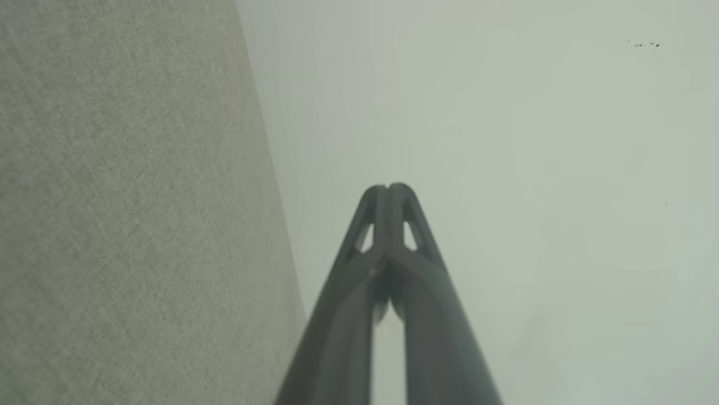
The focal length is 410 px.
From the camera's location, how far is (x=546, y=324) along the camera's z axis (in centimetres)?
92.9

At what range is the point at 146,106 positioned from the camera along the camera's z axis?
226 millimetres

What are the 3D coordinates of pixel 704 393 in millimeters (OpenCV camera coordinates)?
(852, 481, 941)

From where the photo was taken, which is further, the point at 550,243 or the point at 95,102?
the point at 550,243

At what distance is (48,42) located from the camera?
166 mm

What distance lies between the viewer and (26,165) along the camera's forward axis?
0.527ft

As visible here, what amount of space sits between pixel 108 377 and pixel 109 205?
80 mm

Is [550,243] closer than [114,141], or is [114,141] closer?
[114,141]

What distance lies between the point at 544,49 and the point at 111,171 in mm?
555

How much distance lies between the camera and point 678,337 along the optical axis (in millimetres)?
874

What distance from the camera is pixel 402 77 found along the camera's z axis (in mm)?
592

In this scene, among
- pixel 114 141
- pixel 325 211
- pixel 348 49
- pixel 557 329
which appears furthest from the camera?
pixel 557 329

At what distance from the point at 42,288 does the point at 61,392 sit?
4.5cm

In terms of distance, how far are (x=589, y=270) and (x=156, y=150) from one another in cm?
84.3

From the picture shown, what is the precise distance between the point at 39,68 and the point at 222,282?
0.194 metres

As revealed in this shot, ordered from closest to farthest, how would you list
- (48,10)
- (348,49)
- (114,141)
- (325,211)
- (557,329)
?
(48,10) → (114,141) → (348,49) → (325,211) → (557,329)

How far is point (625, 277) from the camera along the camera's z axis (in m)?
0.824

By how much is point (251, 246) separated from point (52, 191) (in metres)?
0.213

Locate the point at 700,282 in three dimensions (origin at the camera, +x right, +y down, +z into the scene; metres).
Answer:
(0.741, 0.180, 0.821)

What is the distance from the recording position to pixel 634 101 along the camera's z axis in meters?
0.588

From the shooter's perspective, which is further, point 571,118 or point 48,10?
point 571,118

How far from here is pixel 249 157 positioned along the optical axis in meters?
0.377

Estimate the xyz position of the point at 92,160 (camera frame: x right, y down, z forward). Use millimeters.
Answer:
(-118, -19, 192)
